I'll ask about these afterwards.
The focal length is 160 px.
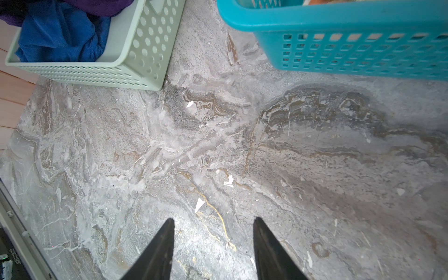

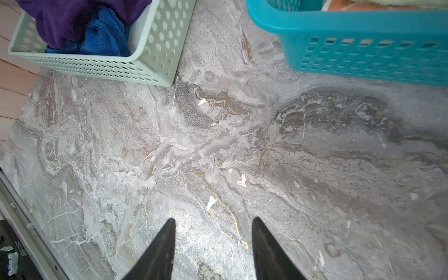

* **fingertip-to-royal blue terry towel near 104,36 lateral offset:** Left: 18.1 centimetres
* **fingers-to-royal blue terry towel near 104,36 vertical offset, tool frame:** Up: 11.1 centimetres
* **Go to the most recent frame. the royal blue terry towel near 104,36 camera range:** 26.4 centimetres
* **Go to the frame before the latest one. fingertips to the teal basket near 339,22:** 12.7 centimetres
